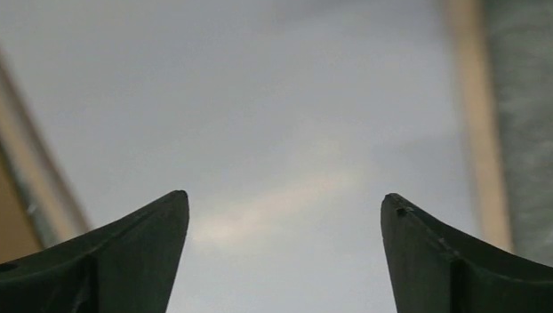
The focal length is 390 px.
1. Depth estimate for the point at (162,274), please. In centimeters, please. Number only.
12.6
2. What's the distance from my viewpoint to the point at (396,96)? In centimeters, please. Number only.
24.5
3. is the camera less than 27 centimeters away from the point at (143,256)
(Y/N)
Y
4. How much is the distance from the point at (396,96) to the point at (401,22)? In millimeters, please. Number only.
46
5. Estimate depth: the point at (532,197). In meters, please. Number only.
0.250
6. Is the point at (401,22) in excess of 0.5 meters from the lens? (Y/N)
N
